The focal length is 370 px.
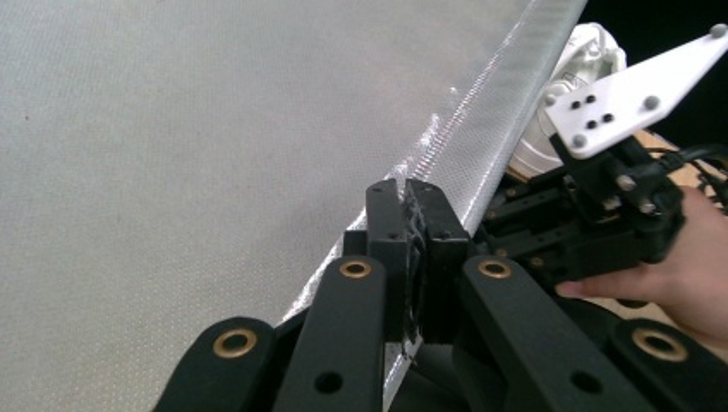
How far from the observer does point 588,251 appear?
7.93 inches

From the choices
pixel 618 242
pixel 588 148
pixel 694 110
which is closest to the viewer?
pixel 588 148

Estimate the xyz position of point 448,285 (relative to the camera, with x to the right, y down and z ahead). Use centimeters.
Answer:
(1.9, 1.8, 8.2)

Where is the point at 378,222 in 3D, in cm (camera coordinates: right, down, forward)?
(0.4, 0.4, 8.8)

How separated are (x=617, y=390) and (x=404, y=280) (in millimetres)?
43

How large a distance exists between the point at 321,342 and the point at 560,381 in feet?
0.108

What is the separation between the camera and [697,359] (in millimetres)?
53

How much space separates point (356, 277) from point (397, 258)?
13 mm

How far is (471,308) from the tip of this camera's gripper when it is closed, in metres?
0.046

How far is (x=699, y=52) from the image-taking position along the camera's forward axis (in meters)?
0.167

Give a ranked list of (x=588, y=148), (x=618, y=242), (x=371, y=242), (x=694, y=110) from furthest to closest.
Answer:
(x=694, y=110)
(x=618, y=242)
(x=588, y=148)
(x=371, y=242)

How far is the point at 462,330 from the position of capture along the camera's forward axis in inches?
3.13

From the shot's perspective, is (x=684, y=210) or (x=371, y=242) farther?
(x=684, y=210)

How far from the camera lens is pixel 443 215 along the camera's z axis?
9.1 cm

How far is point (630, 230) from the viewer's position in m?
0.188

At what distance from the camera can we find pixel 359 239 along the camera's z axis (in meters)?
0.094

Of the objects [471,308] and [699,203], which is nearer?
[471,308]

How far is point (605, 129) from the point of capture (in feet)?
0.564

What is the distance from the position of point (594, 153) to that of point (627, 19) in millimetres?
613

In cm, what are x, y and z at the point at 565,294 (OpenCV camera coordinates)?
(12.5, 5.5, 22.8)

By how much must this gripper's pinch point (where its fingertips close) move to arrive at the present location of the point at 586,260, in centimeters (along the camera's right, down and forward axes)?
(11.3, 2.4, 9.2)

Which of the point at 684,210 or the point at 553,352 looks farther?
the point at 684,210

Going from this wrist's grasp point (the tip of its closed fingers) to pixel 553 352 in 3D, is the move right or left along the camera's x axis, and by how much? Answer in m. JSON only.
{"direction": "right", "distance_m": 0.017}

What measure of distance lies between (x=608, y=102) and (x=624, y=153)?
1.08 inches

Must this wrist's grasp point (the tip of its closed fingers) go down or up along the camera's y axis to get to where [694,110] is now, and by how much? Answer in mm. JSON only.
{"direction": "up", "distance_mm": 135}

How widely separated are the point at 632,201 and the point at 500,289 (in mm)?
147

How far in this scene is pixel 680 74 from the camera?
0.165 meters
